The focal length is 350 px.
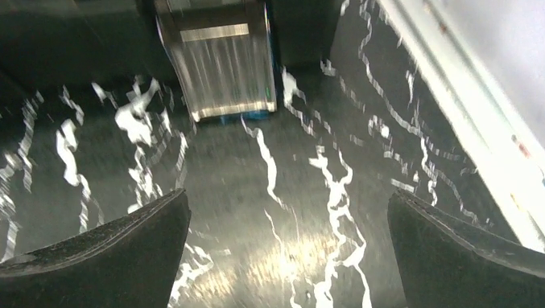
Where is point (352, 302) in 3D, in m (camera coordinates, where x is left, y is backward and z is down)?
(-0.051, -0.221, 0.095)

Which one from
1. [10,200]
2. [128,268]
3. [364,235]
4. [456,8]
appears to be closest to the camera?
[128,268]

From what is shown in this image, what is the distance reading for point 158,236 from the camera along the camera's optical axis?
0.116 metres

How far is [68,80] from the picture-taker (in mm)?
283

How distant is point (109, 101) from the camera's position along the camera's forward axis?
0.290 m

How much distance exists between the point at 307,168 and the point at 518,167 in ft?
0.576

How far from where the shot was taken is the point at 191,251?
23.9 cm

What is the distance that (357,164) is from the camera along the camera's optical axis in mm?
259

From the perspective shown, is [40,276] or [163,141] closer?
[40,276]

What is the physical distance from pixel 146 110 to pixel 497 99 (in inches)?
11.89

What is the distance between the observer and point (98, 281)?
8.2cm

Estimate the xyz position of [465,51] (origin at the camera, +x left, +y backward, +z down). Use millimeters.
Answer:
(-185, -321, -98)

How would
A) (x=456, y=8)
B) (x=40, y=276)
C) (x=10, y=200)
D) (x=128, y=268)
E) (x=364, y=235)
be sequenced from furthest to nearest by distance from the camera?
(x=456, y=8) → (x=10, y=200) → (x=364, y=235) → (x=128, y=268) → (x=40, y=276)

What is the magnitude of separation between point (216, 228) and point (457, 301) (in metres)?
0.182

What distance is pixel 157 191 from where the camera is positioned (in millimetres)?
257

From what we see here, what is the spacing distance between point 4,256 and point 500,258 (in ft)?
0.952

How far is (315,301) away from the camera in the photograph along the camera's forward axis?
0.728ft

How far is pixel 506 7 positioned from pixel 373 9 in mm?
113

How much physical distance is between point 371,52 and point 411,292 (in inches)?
9.09

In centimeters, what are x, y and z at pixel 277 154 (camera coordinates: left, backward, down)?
(-0.4, -26.5, 0.1)

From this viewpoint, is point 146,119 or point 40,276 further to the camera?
point 146,119

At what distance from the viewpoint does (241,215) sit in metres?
0.247
